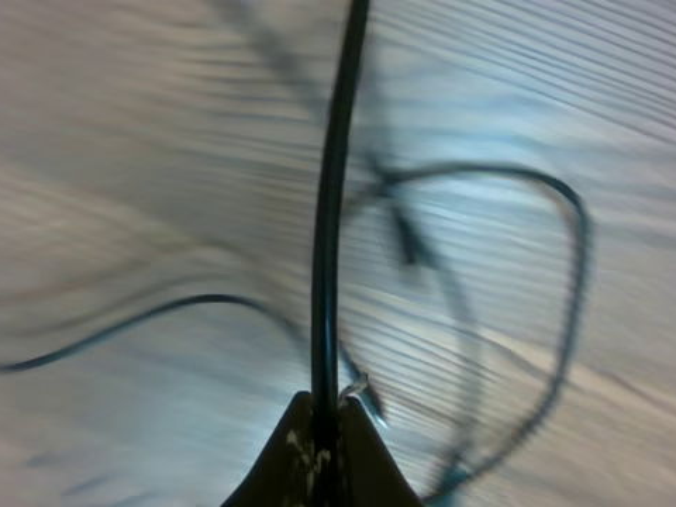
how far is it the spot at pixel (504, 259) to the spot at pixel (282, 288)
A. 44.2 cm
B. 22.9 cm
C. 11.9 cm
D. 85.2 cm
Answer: C
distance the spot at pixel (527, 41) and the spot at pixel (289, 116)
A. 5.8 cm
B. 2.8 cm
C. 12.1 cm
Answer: C
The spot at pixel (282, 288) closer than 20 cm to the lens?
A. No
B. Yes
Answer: A
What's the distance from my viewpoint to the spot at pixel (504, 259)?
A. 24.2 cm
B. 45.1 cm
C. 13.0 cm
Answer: A
